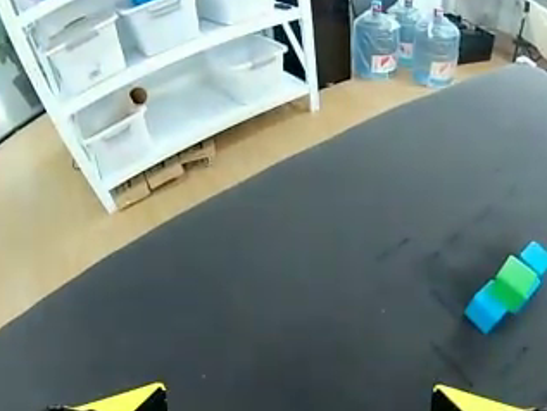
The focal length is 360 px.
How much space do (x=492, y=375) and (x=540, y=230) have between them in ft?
0.63

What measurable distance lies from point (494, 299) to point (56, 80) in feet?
4.91

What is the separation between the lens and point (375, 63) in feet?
6.25

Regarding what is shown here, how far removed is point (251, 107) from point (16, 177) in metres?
1.59

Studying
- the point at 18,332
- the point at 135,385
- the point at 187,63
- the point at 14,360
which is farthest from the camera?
the point at 187,63

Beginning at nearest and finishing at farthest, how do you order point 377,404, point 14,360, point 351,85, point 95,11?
point 377,404, point 14,360, point 95,11, point 351,85

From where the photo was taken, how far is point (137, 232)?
1.42 metres

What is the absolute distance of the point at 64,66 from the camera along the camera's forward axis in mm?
1066

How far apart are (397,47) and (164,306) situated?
2.00m

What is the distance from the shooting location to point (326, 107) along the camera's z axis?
183.6 cm

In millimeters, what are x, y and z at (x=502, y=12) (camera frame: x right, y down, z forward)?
(1868, -1728, 2317)

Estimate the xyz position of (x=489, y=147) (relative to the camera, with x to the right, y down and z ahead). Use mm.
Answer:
(296, -90, 438)

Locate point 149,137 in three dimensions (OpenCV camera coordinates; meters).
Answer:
(-0.522, -0.297, 1.458)

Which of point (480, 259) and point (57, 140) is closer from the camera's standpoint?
point (480, 259)

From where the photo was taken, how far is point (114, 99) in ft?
4.66

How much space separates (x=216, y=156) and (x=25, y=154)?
1.53 metres

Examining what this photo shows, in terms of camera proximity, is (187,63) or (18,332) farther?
(187,63)

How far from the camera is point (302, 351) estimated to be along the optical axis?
28.8cm

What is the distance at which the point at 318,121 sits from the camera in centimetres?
175.7

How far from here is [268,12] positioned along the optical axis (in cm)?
140.3

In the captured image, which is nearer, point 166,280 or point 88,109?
point 166,280

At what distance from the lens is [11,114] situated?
2.35m

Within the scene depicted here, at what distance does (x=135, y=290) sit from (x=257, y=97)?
4.668 ft
